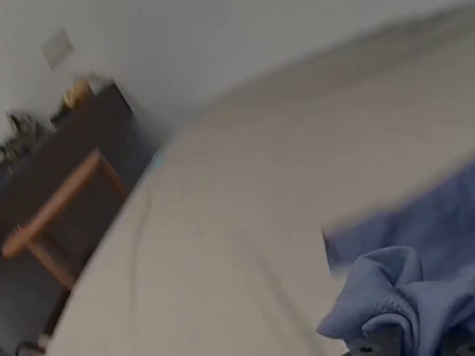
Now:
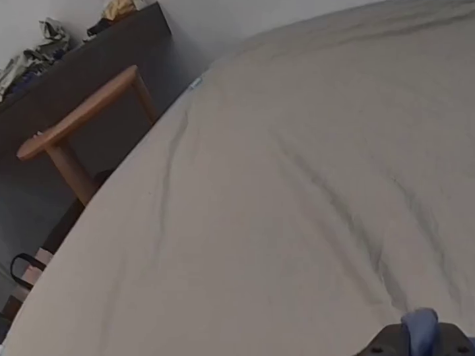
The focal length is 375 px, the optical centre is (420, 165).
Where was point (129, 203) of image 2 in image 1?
[105, 296]
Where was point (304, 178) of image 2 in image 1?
[251, 261]
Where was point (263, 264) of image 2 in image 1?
[220, 353]
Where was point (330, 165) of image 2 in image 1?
[273, 244]
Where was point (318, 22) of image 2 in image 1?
[267, 80]
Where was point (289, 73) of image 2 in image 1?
[238, 143]
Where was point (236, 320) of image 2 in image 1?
out of view
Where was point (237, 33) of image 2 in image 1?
[193, 101]
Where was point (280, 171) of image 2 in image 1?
[230, 255]
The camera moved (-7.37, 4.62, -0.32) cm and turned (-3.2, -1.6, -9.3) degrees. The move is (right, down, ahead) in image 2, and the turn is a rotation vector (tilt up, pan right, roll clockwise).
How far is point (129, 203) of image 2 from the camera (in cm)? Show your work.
In image 1: (105, 296)
Lens distortion: too large to triangulate
Estimated depth ≈ 49.6 cm
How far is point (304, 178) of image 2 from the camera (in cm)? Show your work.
In image 1: (251, 261)
Lens distortion: too large to triangulate
Estimated depth ≈ 45.2 cm
